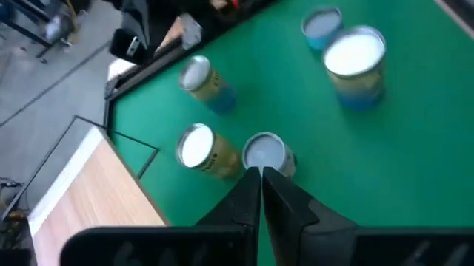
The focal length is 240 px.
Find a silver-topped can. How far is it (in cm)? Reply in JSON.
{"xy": [354, 52], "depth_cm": 28.2}
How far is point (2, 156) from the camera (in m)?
3.174
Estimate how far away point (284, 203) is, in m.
0.070
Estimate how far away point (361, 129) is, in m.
0.339
